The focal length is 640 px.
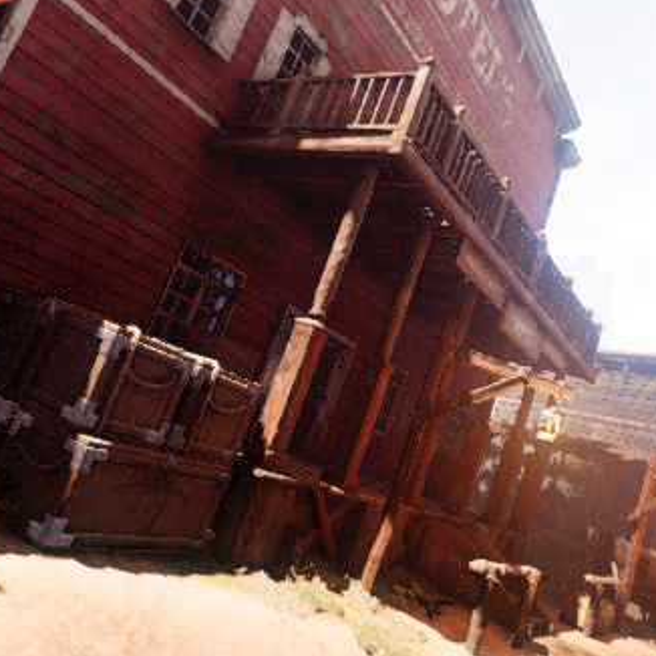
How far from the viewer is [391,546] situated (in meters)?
9.34

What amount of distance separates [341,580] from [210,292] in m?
19.1

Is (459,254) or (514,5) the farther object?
(514,5)

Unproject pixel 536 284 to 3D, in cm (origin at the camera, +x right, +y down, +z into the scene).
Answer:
(362, -80, 1145)

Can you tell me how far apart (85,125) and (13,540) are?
470cm

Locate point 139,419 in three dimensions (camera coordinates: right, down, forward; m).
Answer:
(-1.67, 0.79, 5.70)

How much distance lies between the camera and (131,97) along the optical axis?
7.77 meters

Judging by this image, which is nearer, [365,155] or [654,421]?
[365,155]

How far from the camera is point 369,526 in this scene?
872 centimetres

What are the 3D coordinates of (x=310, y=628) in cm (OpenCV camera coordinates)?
(-17, 255, 577)

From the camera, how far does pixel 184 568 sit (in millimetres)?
5959

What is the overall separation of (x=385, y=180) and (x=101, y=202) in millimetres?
3537

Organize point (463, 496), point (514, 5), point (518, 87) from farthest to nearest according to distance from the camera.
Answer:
point (518, 87) > point (514, 5) > point (463, 496)

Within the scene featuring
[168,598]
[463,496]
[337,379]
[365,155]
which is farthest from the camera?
[337,379]

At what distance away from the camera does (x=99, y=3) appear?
23.4ft

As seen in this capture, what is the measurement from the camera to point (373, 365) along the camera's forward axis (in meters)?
8.55

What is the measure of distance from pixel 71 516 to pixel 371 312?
28.7 ft

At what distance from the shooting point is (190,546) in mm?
6500

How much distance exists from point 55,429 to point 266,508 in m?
2.57

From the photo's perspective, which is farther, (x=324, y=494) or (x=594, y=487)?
(x=594, y=487)

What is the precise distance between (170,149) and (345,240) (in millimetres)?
2885

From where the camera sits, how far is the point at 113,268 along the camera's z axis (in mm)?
8118

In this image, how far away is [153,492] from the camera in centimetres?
590
